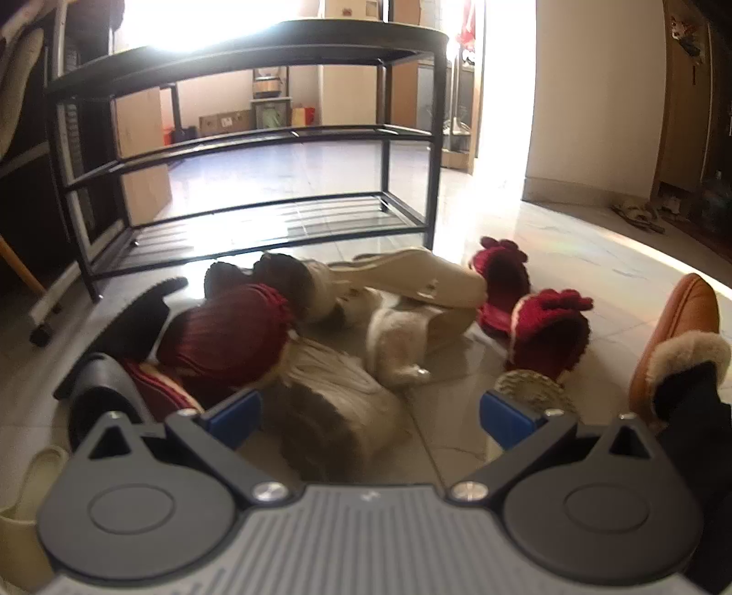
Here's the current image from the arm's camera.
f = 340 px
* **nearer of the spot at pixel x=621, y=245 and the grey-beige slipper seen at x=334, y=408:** the grey-beige slipper seen at x=334, y=408
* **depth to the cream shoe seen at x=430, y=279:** 44 cm
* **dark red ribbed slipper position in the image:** x=224, y=339
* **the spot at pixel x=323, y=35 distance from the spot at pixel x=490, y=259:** 48 cm
